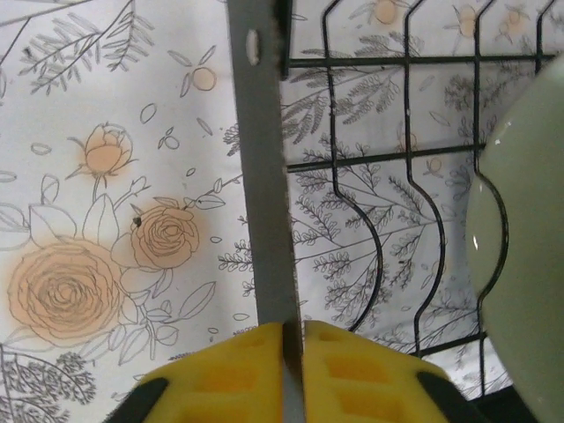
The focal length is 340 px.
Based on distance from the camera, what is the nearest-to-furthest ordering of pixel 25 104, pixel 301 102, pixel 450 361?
1. pixel 25 104
2. pixel 301 102
3. pixel 450 361

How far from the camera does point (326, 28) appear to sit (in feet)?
0.488

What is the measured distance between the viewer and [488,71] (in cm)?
17.7

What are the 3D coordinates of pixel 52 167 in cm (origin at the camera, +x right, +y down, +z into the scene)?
(-8.5, -1.6, 12.5)

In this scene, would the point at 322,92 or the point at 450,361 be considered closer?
the point at 322,92

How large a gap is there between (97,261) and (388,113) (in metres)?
0.142

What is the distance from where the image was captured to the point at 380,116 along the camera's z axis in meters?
0.161

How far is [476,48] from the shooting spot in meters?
0.173

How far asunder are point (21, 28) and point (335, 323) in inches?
6.78

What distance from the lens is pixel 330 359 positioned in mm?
71

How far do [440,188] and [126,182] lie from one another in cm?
14.8

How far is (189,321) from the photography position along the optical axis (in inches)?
5.76

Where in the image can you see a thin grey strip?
[260,176]

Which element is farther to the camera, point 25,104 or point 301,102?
point 301,102

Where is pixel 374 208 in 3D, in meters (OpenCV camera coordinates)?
(0.043, -0.002, 0.166)

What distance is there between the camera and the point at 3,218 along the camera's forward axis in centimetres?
12.2

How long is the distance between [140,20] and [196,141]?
48 mm

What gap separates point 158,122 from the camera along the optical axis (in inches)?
5.26
